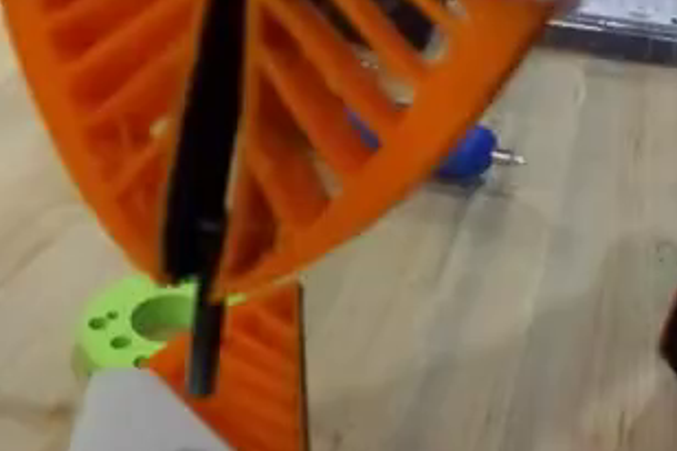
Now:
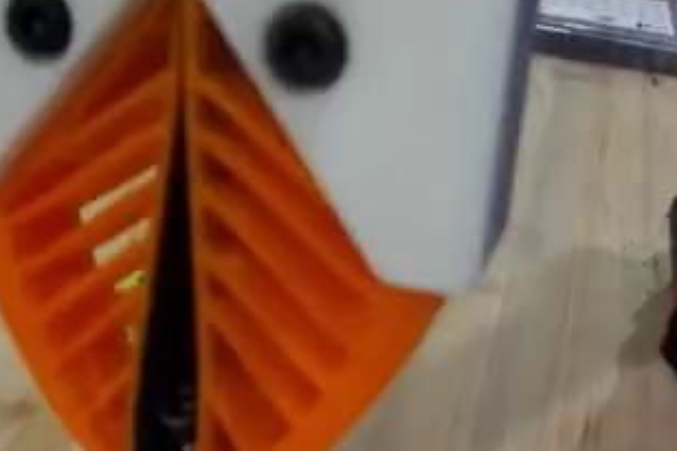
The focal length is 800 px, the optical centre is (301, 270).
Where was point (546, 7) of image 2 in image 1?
[585, 3]
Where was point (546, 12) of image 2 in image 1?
[583, 9]
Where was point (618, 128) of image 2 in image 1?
[654, 126]
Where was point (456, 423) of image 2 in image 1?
[488, 425]
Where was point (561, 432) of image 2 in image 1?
[595, 433]
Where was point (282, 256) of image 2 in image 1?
moved
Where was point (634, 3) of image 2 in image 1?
out of view
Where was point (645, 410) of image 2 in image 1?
out of view
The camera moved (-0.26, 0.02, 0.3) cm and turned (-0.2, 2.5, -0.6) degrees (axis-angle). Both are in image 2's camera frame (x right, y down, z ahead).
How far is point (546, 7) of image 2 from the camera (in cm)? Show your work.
Match in image 1: (585, 3)
Lens distortion: small
With the camera's turn undone = (585, 3) rotated by (0.2, -2.5, 0.6) degrees = (549, 7)
Disparity in x = 549 - 546 = 3 px, too small to triangulate
Depth ≈ 83.6 cm
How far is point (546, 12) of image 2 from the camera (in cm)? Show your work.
Match in image 1: (583, 9)
Lens distortion: small
With the camera's turn undone = (583, 9) rotated by (0.2, -2.5, 0.6) degrees = (547, 12)
Disparity in x = 547 - 546 = 1 px, too small to triangulate
Depth ≈ 82.3 cm
